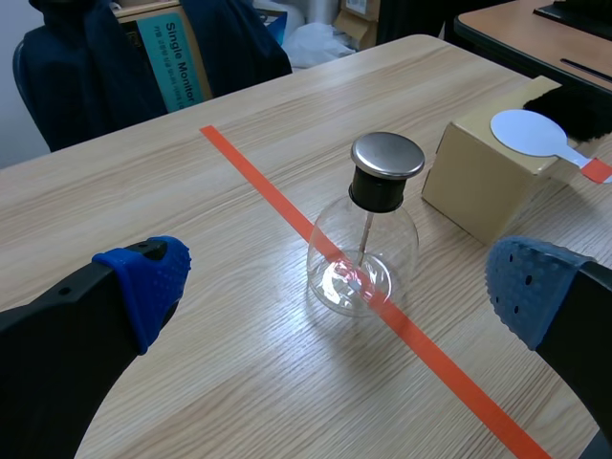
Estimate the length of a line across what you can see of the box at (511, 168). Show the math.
Actual size ≈ 12.0 cm
Opposite edges: (468, 113), (539, 203)
Size in pixels = sqrt((539 - 468)^2 + (203 - 113)^2) = 115 px
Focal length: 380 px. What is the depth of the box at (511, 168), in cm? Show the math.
Depth = focal length * actual size / size in pixels = 380 * 12.0 / 115 = 39.7 cm
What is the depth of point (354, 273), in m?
0.303
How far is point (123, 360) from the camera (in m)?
0.088
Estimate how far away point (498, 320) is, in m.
0.342
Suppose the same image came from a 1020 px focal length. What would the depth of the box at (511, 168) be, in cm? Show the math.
Depth = focal length * actual size / size in pixels = 1020 * 12.0 / 115 = 106.4 cm
